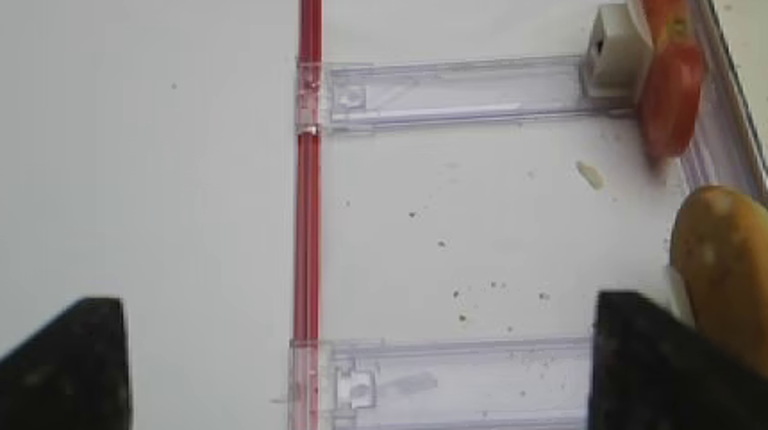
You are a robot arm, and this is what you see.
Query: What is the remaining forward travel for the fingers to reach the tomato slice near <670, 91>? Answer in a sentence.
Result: The axial distance from the jaws to the tomato slice near <670, 91> is 22.4cm.
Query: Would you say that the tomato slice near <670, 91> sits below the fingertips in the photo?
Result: No.
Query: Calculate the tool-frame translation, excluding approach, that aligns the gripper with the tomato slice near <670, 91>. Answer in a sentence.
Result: To center the tomato slice near <670, 91> on the tool axis, the gripper moves 12.5cm right and 3.2cm down.
